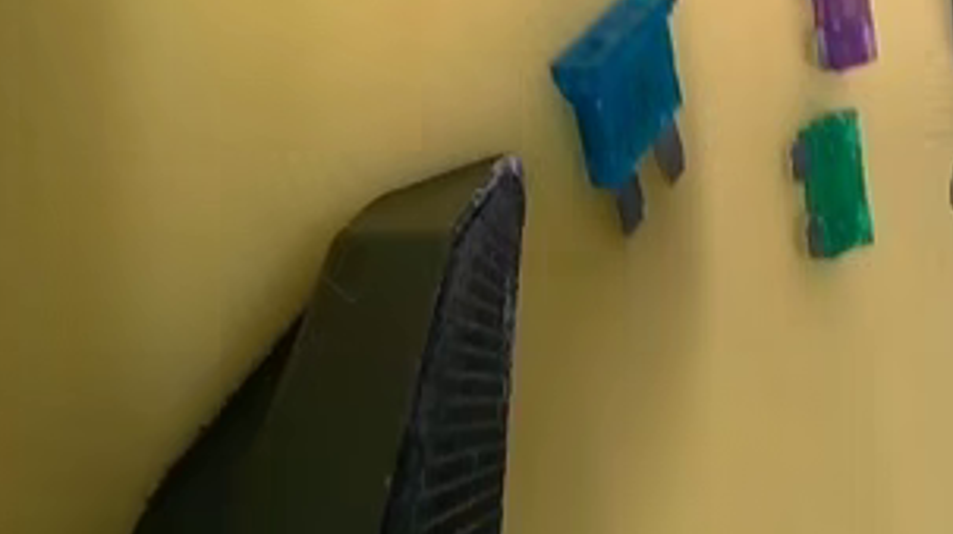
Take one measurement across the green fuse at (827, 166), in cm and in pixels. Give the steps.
True span ~ 1.9 cm
Edges: (821, 116), (839, 257)
Apparent span = sqrt((839 - 821)**2 + (257 - 116)**2) = 142 px
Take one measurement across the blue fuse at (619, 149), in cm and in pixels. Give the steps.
True span ~ 2.2 cm
Edges: (611, 3), (625, 232)
Apparent span = sqrt((625 - 611)**2 + (232 - 3)**2) = 229 px
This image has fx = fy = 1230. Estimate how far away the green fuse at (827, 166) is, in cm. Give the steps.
Distance = focal length * true span / apparent span = 1230 * 1.9 / 142 = 16.5 cm
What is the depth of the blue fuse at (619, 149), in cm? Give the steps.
Distance = focal length * true span / apparent span = 1230 * 2.2 / 229 = 11.8 cm
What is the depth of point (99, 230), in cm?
6.9
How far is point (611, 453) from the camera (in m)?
0.112
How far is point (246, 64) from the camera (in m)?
0.079
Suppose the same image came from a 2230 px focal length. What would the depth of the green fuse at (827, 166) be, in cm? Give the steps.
Distance = focal length * true span / apparent span = 2230 * 1.9 / 142 = 29.8 cm
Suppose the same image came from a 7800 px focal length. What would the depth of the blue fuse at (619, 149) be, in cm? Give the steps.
Distance = focal length * true span / apparent span = 7800 * 2.2 / 229 = 74.9 cm
